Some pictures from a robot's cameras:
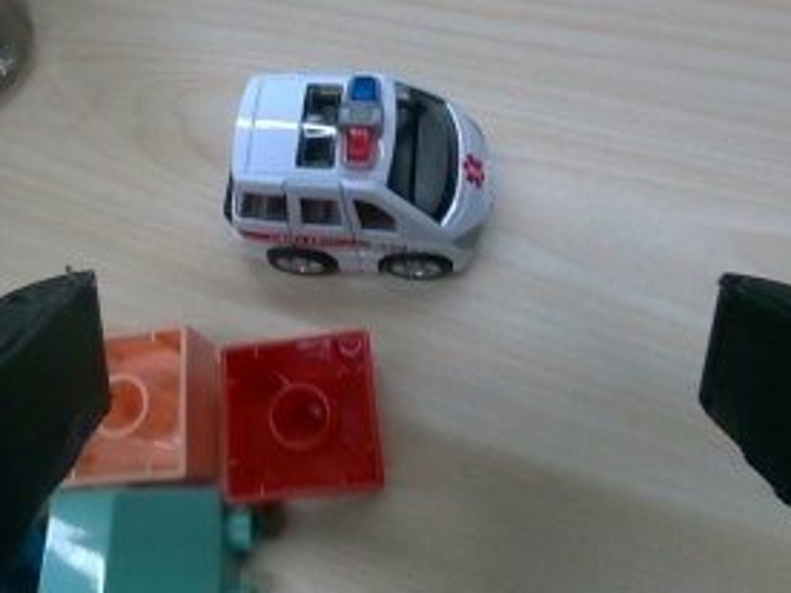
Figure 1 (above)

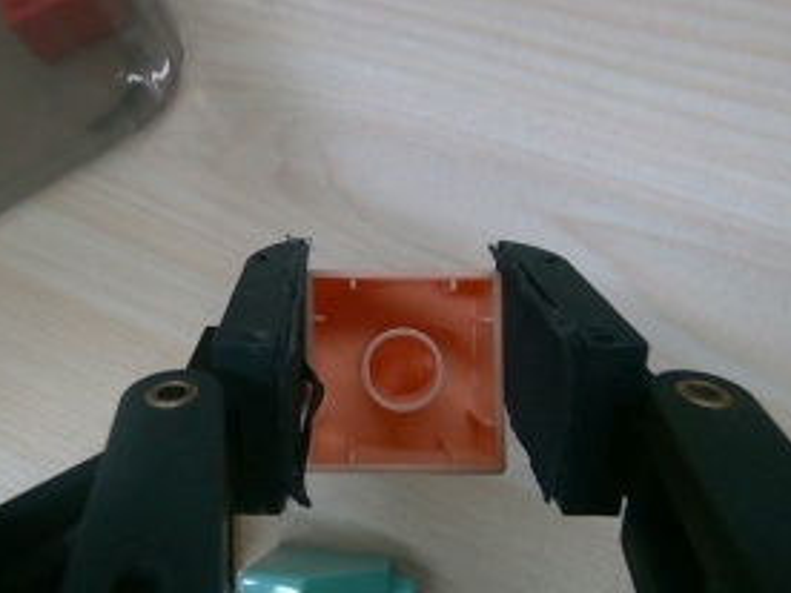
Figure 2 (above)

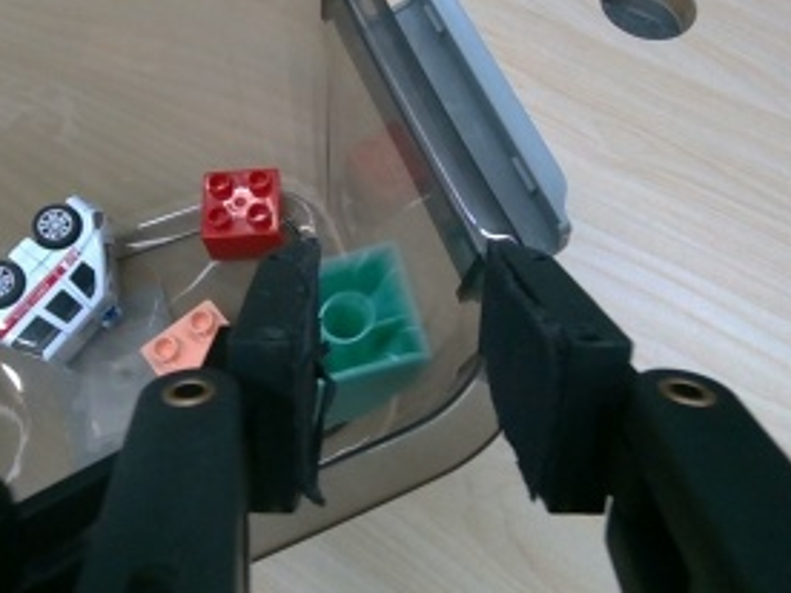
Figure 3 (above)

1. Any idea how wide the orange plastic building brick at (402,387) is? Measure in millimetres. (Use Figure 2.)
27 mm
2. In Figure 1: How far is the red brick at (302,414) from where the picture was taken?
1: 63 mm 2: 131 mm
2
